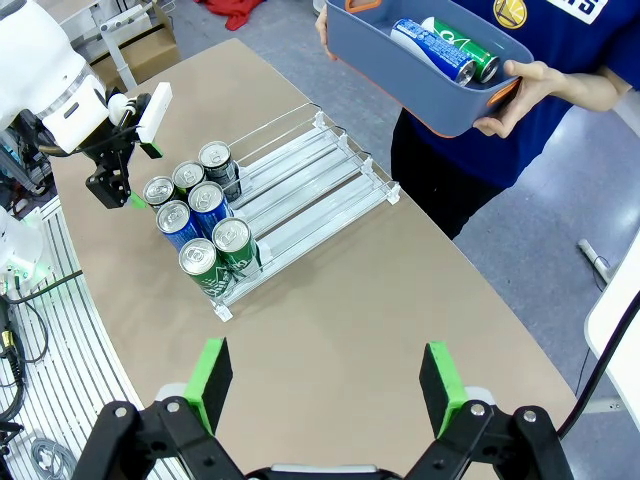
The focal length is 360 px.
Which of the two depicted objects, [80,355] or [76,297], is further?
[76,297]

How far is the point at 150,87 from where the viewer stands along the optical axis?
0.786 metres

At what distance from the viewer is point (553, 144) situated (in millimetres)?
1836

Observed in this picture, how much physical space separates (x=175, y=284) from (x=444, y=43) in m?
0.551

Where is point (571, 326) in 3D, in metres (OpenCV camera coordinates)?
(1.221, 0.377, 1.418)

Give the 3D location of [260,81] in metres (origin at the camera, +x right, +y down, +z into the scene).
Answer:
(-0.140, -0.394, 0.778)

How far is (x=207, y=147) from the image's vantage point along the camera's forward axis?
0.548 m

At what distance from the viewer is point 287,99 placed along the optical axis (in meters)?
0.752

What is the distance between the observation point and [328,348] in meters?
0.544

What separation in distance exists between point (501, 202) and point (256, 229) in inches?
58.65

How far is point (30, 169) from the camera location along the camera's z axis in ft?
5.055

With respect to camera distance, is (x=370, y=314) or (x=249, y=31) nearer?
(x=370, y=314)

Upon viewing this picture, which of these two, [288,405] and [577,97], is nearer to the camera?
[577,97]

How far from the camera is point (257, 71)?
79.5 cm

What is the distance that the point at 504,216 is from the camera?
1638 mm

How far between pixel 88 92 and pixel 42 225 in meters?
0.710

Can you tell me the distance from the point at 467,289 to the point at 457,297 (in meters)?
0.025
